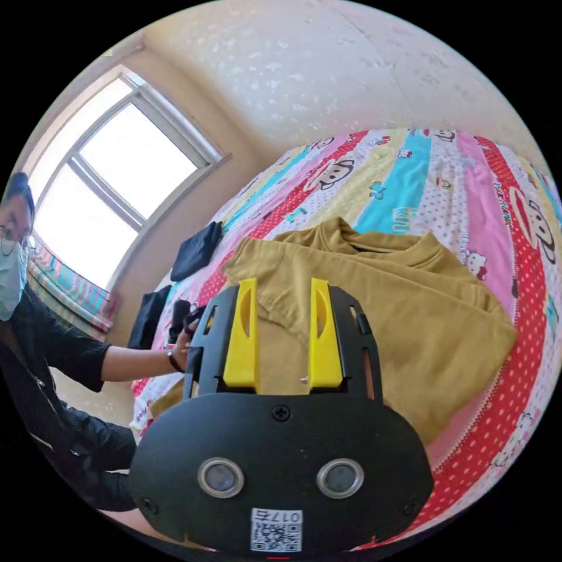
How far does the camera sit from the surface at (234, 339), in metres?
0.075

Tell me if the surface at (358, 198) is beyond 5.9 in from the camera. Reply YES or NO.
YES

